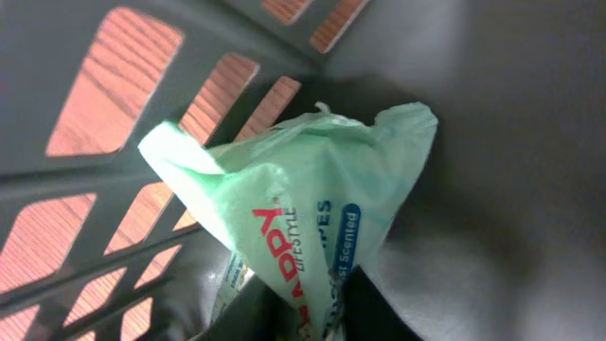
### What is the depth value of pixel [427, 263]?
Estimated at 10.8 cm.

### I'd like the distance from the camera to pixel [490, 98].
9.5 cm from the camera.

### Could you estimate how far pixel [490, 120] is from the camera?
I'd estimate 9.6 cm.

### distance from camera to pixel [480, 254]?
Maybe 10.2 cm.

